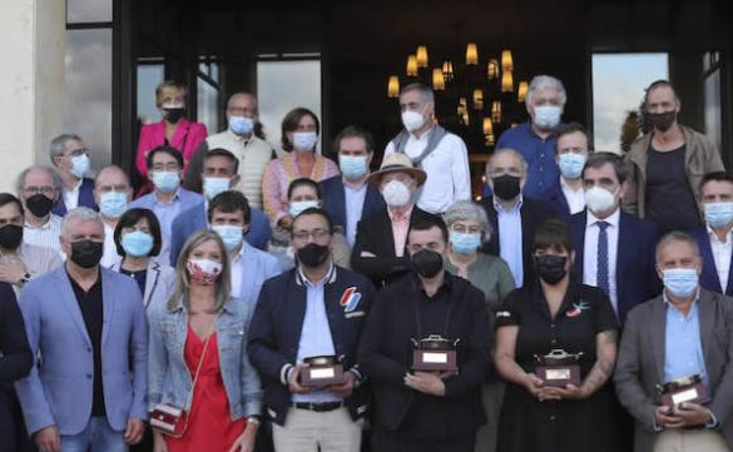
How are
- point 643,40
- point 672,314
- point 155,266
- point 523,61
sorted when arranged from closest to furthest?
point 672,314, point 155,266, point 643,40, point 523,61

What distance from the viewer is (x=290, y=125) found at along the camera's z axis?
641cm

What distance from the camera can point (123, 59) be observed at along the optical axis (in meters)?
10.1

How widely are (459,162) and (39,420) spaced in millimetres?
2743

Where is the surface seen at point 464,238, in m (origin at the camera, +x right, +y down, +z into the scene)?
(0.49, 0.06, 4.94)

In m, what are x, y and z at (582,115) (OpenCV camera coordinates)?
(2.58, -1.32, 11.79)

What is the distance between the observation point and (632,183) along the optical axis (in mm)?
5691

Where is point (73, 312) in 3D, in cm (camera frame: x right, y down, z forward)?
(-141, 42, 499)

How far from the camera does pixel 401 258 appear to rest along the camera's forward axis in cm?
534

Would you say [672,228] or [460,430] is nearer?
[460,430]

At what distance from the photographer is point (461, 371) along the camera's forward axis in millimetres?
4589

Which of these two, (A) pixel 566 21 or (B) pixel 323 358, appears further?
(A) pixel 566 21

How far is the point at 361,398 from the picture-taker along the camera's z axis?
4.91m

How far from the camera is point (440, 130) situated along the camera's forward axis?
619cm

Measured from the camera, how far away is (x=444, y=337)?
15.2 feet

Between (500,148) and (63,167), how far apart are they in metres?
2.96

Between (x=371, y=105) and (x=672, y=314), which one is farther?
(x=371, y=105)

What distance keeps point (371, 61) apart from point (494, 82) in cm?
184

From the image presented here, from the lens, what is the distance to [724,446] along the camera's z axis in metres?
4.40

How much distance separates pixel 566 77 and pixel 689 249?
418 inches

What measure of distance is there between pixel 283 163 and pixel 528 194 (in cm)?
170

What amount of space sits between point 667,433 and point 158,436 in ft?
8.23

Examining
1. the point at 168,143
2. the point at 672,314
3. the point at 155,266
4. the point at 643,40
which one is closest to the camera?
the point at 672,314
